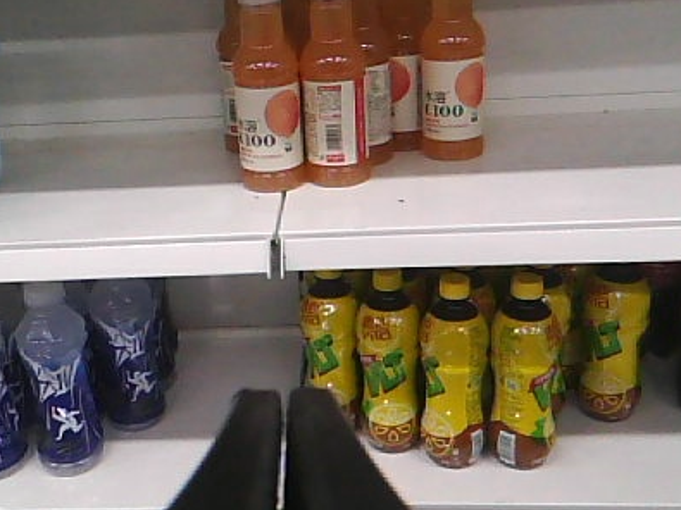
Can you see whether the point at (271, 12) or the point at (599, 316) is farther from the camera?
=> The point at (599, 316)
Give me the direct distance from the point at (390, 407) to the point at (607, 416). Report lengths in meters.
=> Approximately 0.243 m
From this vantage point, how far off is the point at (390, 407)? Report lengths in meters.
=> Approximately 0.904 m
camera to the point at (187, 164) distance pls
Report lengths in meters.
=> Approximately 0.919 m
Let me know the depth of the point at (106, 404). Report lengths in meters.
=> Approximately 0.972 m
